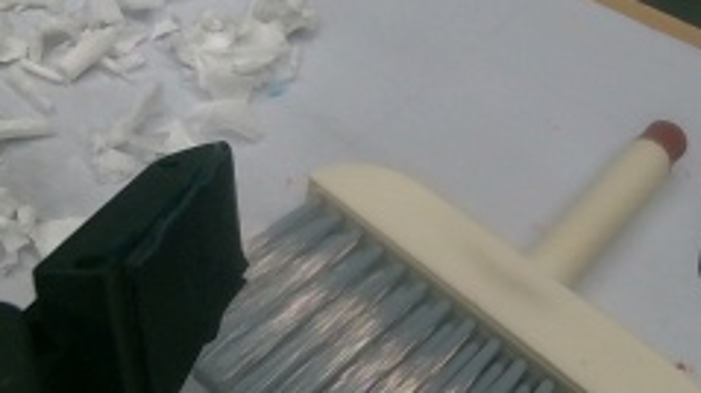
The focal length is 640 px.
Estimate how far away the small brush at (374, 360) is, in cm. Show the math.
Real size ≈ 12.7 cm
Edges: (201, 384), (620, 327)
Apparent size = sqrt((620 - 201)^2 + (384 - 327)^2) = 423 px
Distance = focal length * real size / apparent size = 640 * 12.7 / 423 = 19.2 cm
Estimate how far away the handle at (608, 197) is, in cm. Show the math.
Real size ≈ 2.0 cm
Edges: (594, 184), (629, 216)
Apparent size = sqrt((629 - 594)^2 + (216 - 184)^2) = 47 px
Distance = focal length * real size / apparent size = 640 * 2.0 / 47 = 27.2 cm
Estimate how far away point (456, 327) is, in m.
0.198
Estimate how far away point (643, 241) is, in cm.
27.4
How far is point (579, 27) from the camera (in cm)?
42.6
